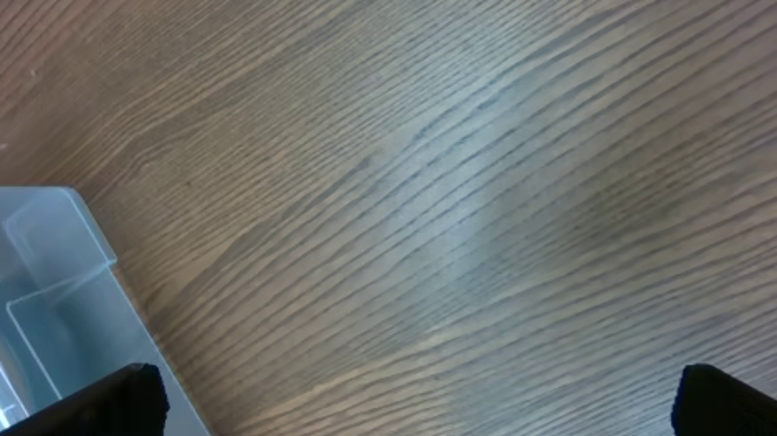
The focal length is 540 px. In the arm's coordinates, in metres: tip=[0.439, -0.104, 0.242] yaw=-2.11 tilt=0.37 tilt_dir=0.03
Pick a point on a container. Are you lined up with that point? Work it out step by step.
Container: at (4, 258)
Going straight down, the gripper lands at: (493, 208)
Error right in the image ≈ -0.310 m
Error up in the image ≈ -0.037 m
Image right, in the arm's axes = (cos(yaw), sin(yaw)) = (cos(-2.11), sin(-2.11)) = (-0.513, -0.858)
Image up, in the arm's axes = (-sin(yaw), cos(yaw)) = (0.858, -0.513)
Move = error right × image right + error up × image up = -0.310 × (-0.513, -0.858) + (-0.037) × (0.858, -0.513) = (0.127, 0.285) m
Goal = tip + move = (0.439, -0.104) + (0.127, 0.285) = (0.566, 0.181) m
Distance to move = √(0.127² + 0.285²) = 0.312 m
Lined up (within 0.02 m)? 0.312 ≥ 0.02, so no
